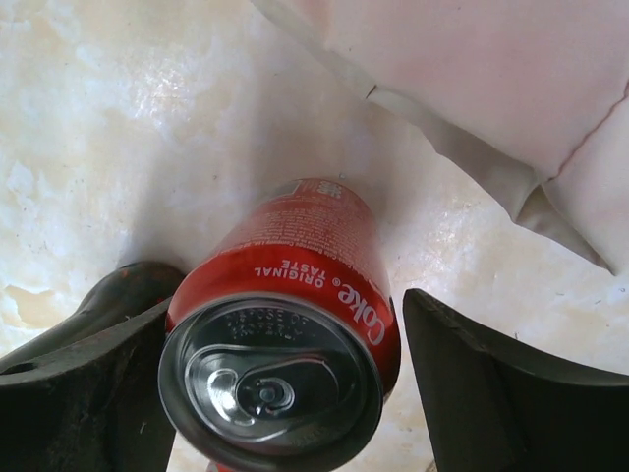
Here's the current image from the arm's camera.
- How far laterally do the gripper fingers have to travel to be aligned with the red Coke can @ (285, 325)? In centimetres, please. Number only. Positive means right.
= -0.3
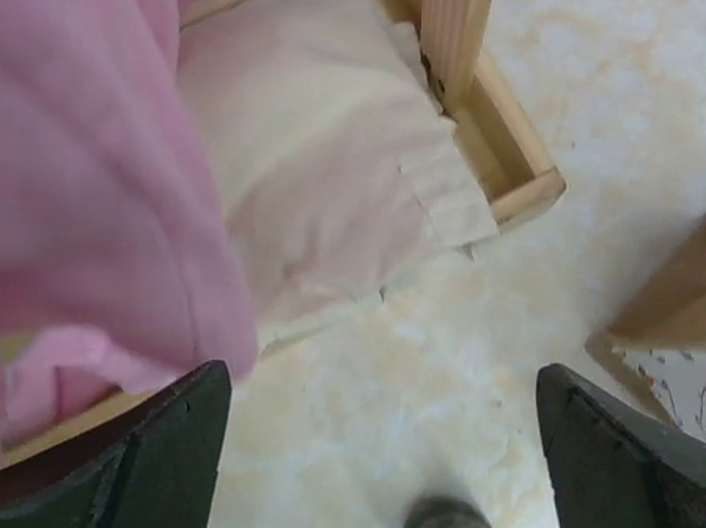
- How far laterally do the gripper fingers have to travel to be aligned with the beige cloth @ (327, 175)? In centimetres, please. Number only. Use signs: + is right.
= -3.5
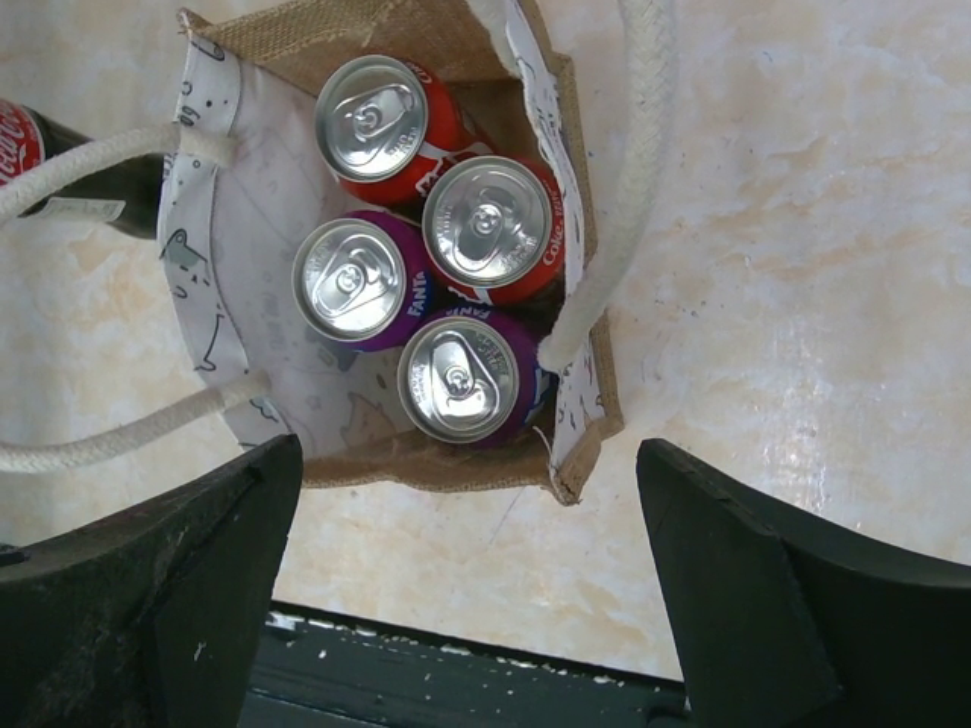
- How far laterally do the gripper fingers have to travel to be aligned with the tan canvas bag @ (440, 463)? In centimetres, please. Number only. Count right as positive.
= -1.4
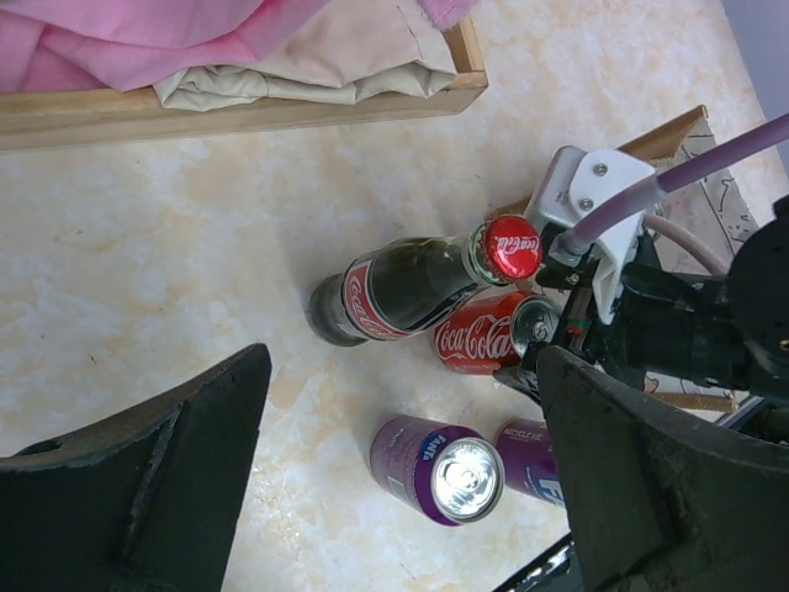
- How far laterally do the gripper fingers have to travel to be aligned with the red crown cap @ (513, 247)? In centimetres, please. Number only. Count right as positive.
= +4.2
